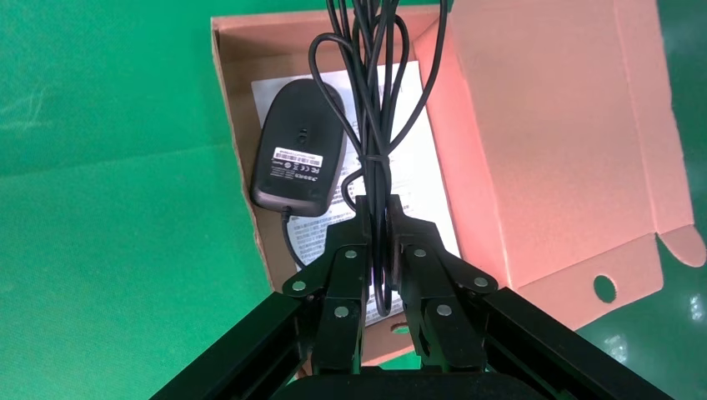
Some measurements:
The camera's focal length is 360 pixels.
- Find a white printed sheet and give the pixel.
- (425, 167)
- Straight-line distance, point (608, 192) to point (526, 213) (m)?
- 0.097m
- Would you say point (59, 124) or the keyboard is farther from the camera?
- This photo doesn't show any keyboard.
